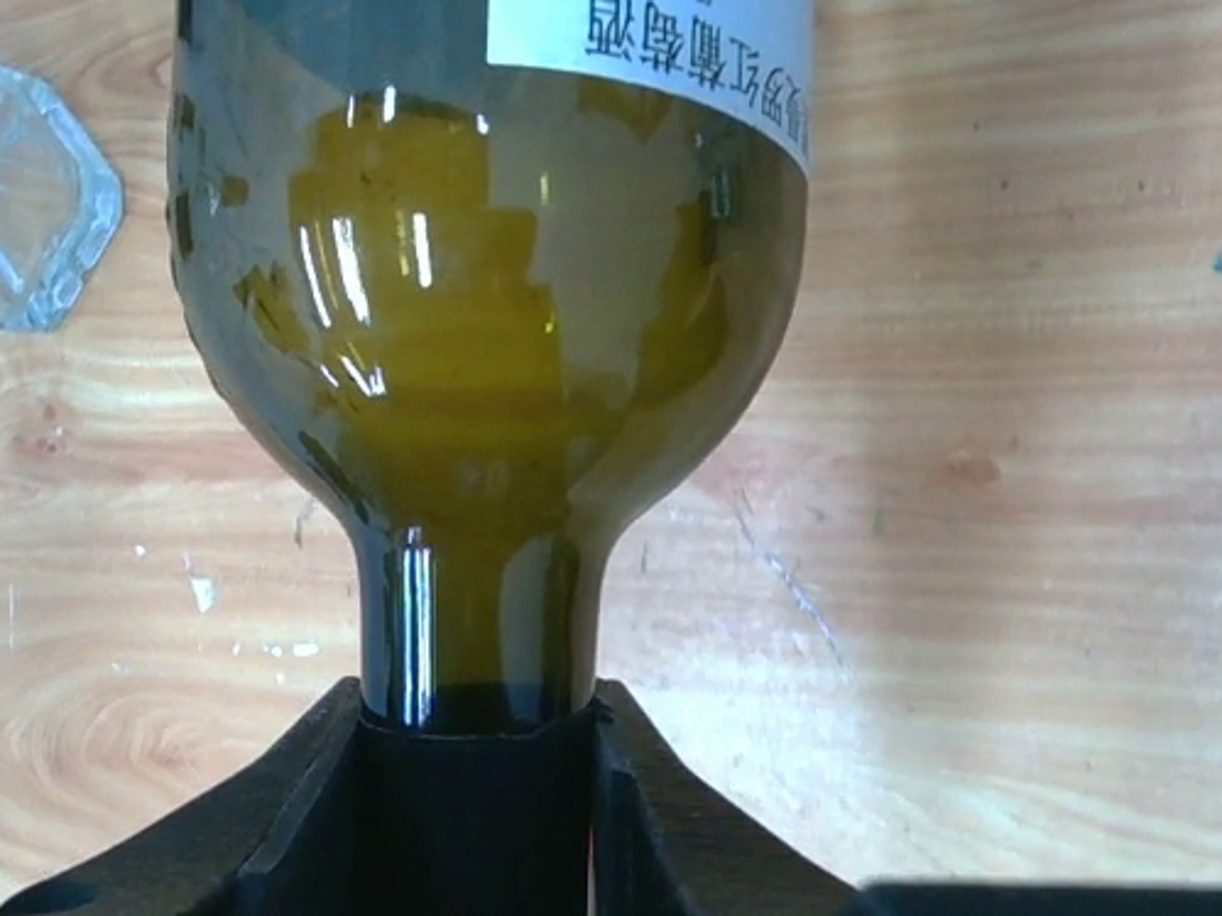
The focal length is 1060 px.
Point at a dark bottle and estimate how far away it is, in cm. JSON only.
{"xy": [486, 246], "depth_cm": 9.9}
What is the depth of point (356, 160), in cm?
9.9
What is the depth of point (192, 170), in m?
0.11
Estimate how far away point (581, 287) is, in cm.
10.1
